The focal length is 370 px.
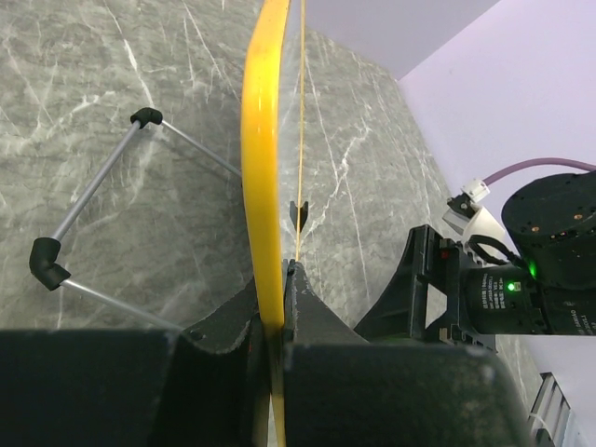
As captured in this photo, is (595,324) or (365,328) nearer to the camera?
(595,324)

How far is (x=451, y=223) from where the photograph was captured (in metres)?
0.370

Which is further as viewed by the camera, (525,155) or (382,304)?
(525,155)

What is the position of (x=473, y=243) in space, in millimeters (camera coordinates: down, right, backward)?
(16, 162, -331)

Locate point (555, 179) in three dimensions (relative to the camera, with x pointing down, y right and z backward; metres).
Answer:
(-0.030, 0.166, -0.231)

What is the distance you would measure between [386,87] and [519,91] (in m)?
0.255

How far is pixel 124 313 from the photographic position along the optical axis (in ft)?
0.729

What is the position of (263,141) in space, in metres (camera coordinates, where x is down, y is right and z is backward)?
(-0.015, -0.006, -0.065)

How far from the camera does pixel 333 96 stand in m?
0.564

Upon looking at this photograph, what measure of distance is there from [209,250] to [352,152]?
12.17 inches

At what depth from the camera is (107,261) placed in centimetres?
22.8

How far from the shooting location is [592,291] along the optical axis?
235mm

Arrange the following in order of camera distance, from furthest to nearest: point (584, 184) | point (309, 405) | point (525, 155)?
point (525, 155) > point (584, 184) > point (309, 405)

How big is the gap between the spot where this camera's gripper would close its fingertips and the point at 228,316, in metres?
0.062

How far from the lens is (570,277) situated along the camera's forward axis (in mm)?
225

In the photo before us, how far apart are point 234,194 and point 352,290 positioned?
0.531ft

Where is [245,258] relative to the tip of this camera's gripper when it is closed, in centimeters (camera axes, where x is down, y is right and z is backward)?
(1.0, -3.7, -15.7)

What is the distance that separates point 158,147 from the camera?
0.292m

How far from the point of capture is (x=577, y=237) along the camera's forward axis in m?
0.206

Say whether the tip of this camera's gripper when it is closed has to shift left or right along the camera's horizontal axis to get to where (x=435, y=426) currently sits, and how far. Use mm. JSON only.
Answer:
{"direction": "right", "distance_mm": 17}

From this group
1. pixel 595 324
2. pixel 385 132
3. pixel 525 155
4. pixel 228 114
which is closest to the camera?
pixel 595 324

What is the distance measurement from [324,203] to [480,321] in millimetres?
202

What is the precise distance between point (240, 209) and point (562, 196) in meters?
0.237

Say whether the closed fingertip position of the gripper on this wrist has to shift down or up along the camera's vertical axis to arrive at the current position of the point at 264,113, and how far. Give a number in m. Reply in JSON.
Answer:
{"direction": "up", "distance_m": 0.038}

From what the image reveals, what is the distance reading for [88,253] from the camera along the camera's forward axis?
223mm

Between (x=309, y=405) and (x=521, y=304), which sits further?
(x=521, y=304)

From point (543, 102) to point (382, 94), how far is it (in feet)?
0.989
